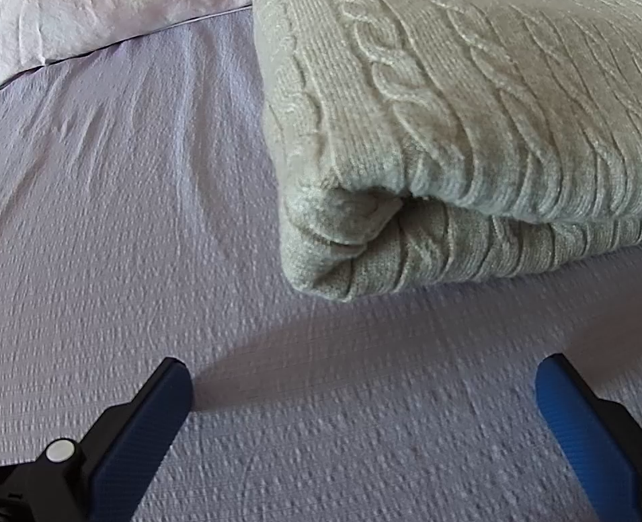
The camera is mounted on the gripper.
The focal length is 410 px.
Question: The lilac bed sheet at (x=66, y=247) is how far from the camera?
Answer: roughly 14.6cm

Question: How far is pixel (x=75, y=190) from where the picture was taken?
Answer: roughly 16.4cm

